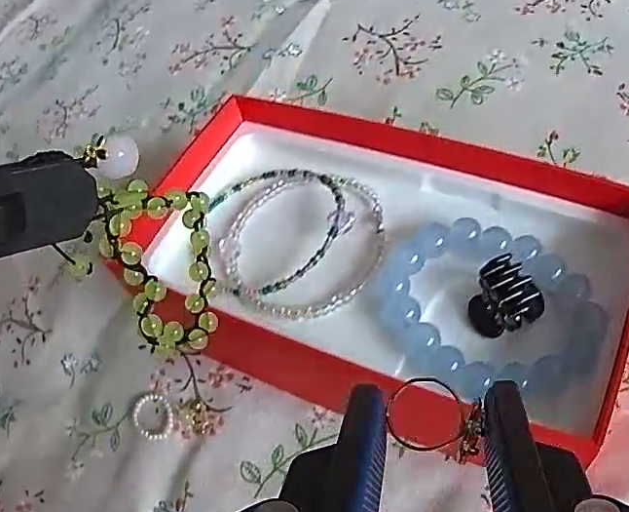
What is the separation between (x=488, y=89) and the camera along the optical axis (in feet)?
0.932

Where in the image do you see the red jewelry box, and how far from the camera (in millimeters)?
[618,334], 166 millimeters

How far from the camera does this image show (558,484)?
0.084 metres

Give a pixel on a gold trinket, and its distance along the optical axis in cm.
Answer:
[203,417], 23.5 cm

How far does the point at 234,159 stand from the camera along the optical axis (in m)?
0.251

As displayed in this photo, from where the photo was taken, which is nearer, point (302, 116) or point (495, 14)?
point (302, 116)

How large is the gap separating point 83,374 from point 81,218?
0.149 meters

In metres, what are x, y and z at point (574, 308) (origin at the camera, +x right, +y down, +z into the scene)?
(0.081, 0.017, 0.176)

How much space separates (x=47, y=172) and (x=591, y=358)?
0.158 meters

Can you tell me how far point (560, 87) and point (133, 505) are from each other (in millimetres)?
273

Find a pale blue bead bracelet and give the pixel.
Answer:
[494,309]

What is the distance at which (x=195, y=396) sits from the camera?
24.0 cm

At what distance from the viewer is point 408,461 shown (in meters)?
0.203

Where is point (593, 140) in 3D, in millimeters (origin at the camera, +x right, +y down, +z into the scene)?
(127, -54, 252)

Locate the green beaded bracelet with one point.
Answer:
(158, 263)

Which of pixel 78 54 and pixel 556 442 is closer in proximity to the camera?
pixel 556 442

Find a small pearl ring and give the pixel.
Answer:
(151, 417)

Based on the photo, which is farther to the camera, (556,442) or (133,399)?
(133,399)

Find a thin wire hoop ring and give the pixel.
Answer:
(429, 417)

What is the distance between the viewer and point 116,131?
1.103 feet

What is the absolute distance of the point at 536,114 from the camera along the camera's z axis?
26.9 cm

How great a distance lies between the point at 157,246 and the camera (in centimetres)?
22.9

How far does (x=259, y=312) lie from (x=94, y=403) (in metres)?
0.100
